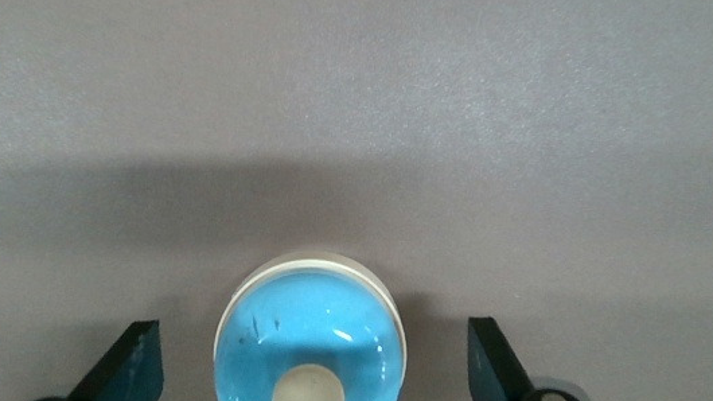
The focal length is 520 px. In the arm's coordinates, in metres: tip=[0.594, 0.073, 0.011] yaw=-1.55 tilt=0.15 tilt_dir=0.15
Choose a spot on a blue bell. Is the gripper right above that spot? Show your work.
Blue bell: pixel (308, 381)
Going straight down, the gripper lands at: (314, 328)
Error right in the picture: about 0.000 m
Error up in the picture: about -0.008 m
Picture right, in the arm's axes = (cos(yaw), sin(yaw)) = (cos(-1.55), sin(-1.55)) = (0.021, -1.000)
Picture up, in the arm's axes = (-sin(yaw), cos(yaw)) = (1.000, 0.021)
Move = error right * picture right + error up * picture up = 0.000 * (0.021, -1.000) + (-0.008) * (1.000, 0.021) = (-0.008, 0.000) m
New position = tip + move = (0.594, 0.073) + (-0.008, 0.000) = (0.586, 0.073) m
Length of the move = sqrt((-0.008)^2 + 0.000^2) = 0.008 m
Lined up (within 0.02 m)? 0.008 < 0.02, so yes
